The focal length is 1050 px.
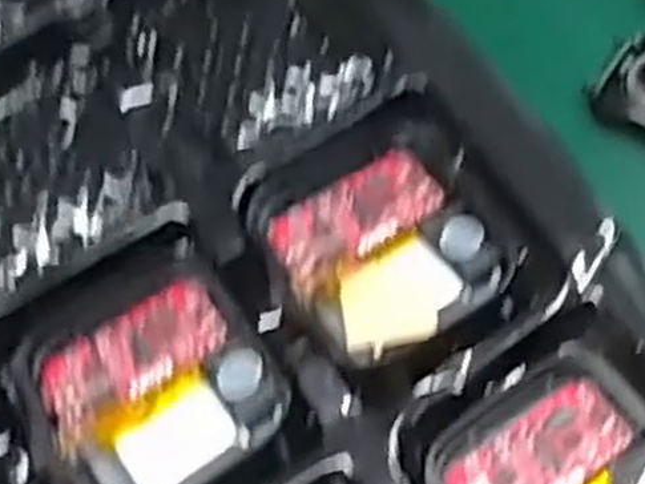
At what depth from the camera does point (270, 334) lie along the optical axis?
18.3 cm

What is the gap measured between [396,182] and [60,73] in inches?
3.05

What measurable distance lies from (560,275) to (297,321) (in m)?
0.046

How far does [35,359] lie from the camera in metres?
0.192

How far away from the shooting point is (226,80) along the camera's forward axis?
22.4cm

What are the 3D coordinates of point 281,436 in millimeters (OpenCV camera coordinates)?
(-6, 32, 176)

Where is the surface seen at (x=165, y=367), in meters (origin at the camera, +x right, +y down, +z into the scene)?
(-0.026, 0.022, 0.190)

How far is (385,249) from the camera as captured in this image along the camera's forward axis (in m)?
0.189

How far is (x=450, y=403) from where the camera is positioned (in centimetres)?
17.4

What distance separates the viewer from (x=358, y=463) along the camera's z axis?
0.170 metres

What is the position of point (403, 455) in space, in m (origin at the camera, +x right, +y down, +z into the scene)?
(0.013, 0.035, 0.170)

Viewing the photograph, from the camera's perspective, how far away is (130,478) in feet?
0.596

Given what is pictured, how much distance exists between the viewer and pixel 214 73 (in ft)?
0.737

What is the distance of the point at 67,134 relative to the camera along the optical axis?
222mm
